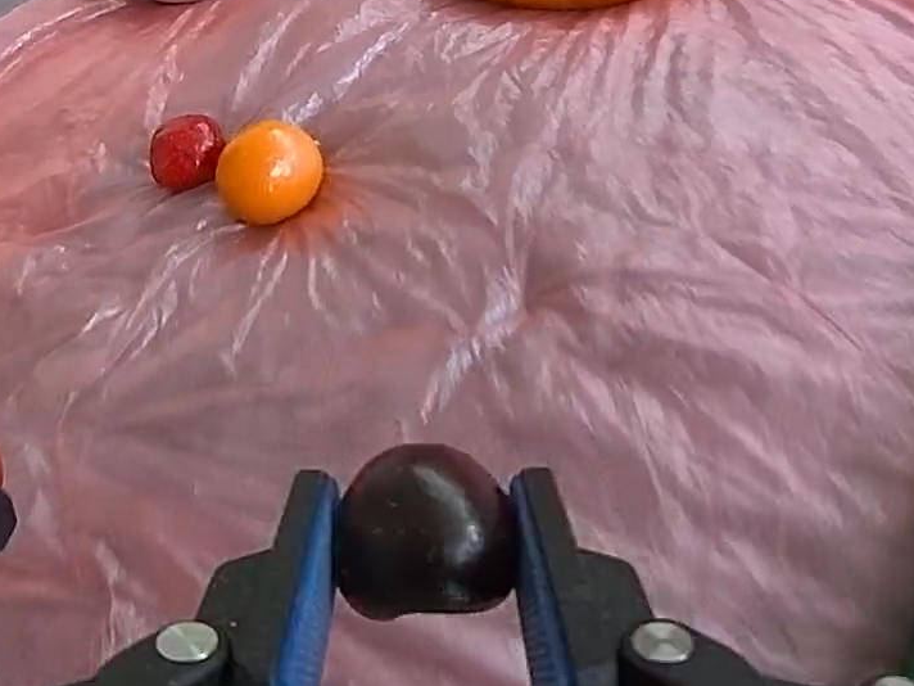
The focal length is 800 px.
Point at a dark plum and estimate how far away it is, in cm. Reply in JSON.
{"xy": [428, 546], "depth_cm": 10.5}
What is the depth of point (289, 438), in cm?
22.8
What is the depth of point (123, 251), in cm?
31.1
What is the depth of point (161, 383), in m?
0.26
